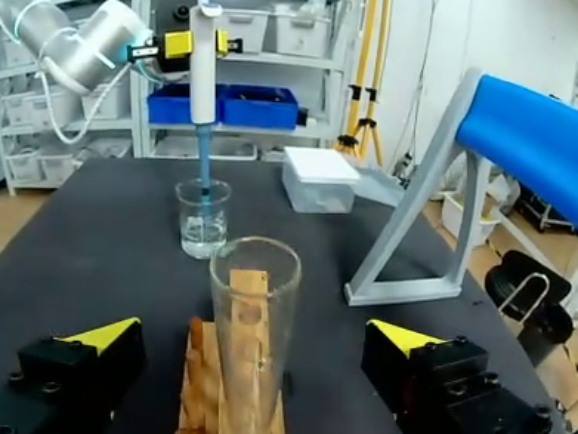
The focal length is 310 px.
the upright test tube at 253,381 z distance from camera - 81 mm
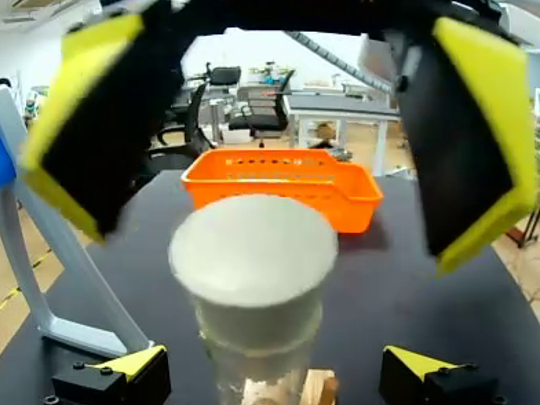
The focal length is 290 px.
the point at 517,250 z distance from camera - 1611 mm
